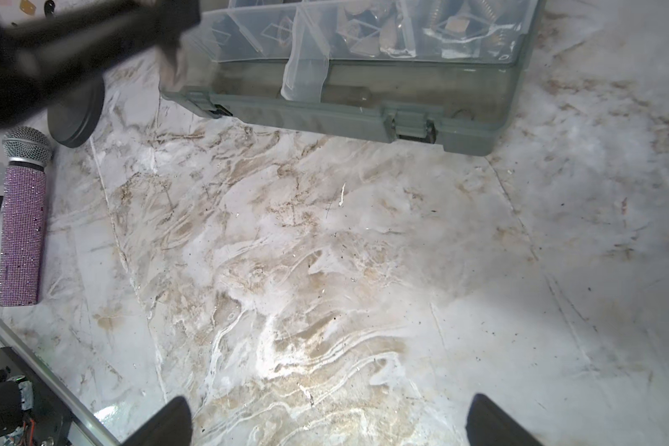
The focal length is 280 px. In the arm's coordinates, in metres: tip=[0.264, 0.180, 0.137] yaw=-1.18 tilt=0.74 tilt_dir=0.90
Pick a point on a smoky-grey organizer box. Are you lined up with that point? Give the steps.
Smoky-grey organizer box: at (398, 88)
Where the gripper would land, going straight down: (398, 352)
Gap right in the image ≈ 0.009 m
Gap up in the image ≈ 0.189 m
Image right, in the arm's axes = (cos(yaw), sin(yaw)) = (cos(-1.18), sin(-1.18)) = (0.381, -0.925)
Image up, in the arm's axes = (-sin(yaw), cos(yaw)) = (0.925, 0.381)
Move = gap right × image right + gap up × image up = 0.009 × (0.381, -0.925) + 0.189 × (0.925, 0.381) = (0.178, 0.064) m
Target = tip + move = (0.264, 0.180) + (0.178, 0.064) = (0.442, 0.244) m
Length of the move = √(0.178² + 0.064²) = 0.189 m
Lined up (within 0.02 m)? 0.189 ≥ 0.02, so no
